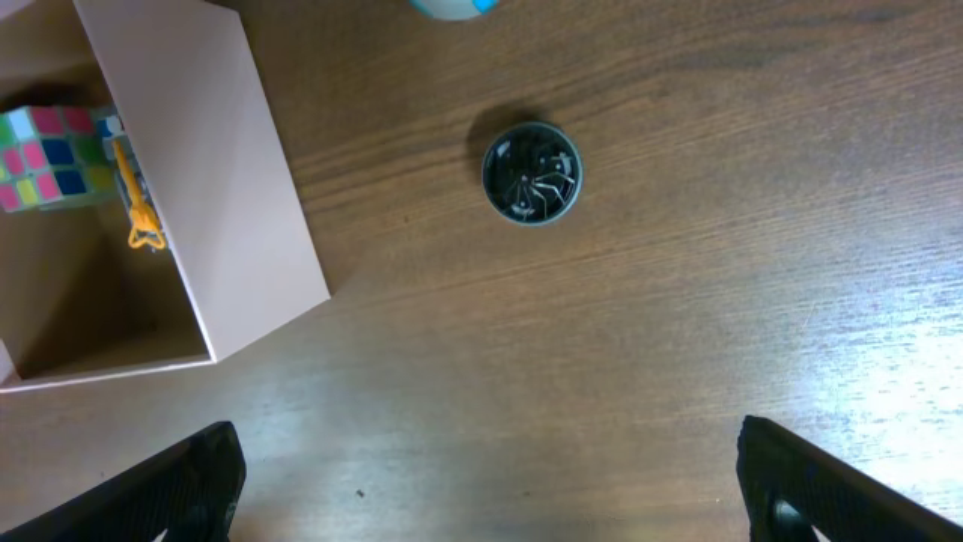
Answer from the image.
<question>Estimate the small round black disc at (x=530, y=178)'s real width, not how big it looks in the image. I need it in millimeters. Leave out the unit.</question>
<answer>52</answer>
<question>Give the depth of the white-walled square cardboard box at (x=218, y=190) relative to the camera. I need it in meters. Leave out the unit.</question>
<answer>0.272</answer>
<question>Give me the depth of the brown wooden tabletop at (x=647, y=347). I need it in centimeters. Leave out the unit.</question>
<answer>28.6</answer>
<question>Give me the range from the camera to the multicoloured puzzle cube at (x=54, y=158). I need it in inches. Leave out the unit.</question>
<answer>12.1</answer>
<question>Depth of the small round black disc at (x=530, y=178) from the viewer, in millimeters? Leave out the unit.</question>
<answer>254</answer>
